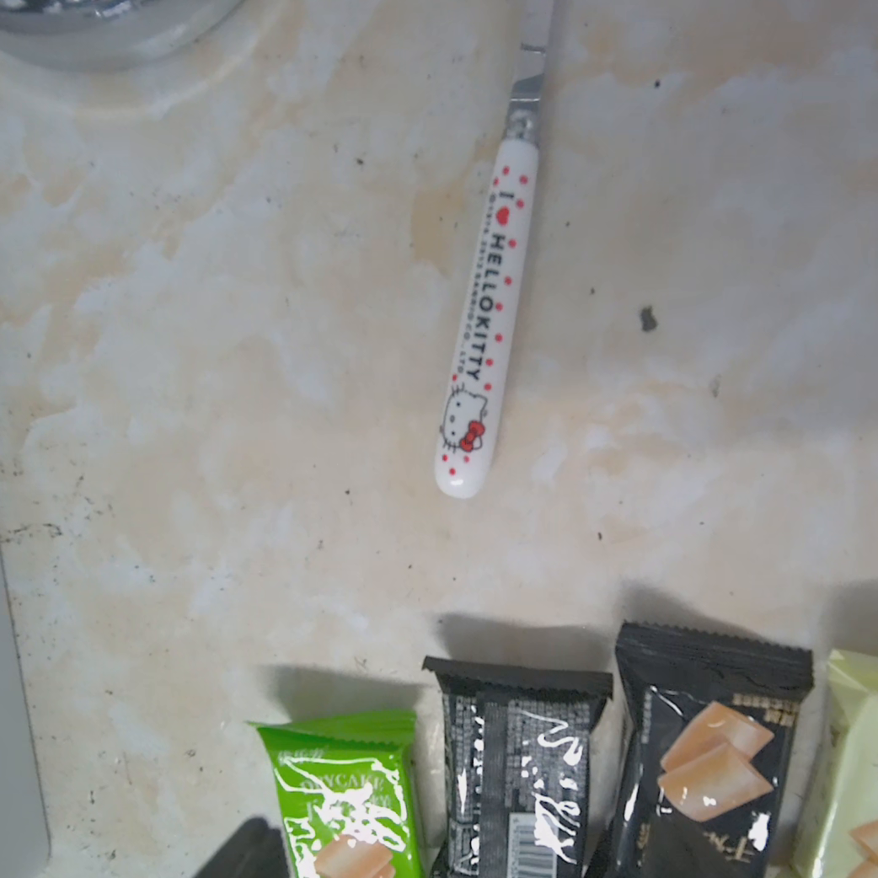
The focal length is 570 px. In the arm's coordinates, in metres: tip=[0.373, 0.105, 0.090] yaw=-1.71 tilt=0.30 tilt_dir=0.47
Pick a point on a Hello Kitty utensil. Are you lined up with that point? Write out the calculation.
Hello Kitty utensil: at (472, 415)
Spot straight below the gripper: (518, 614)
Offset right in the picture ~ -0.011 m
Offset up in the picture ~ 0.056 m
Picture right, in the arm's axes = (cos(yaw), sin(yaw)) = (cos(-1.71), sin(-1.71)) = (-0.139, -0.990)
Picture up, in the arm's axes = (-sin(yaw), cos(yaw)) = (0.990, -0.139)
Move = offset right * picture right + offset up * picture up = -0.011 * (-0.139, -0.990) + 0.056 * (0.990, -0.139) = (0.057, 0.003) m
Goal = tip + move = (0.373, 0.105) + (0.057, 0.003) = (0.430, 0.108) m
Length of the move = sqrt(0.057**2 + 0.003**2) = 0.057 m
Lined up (within 0.02 m)? 0.057 >= 0.02, so no
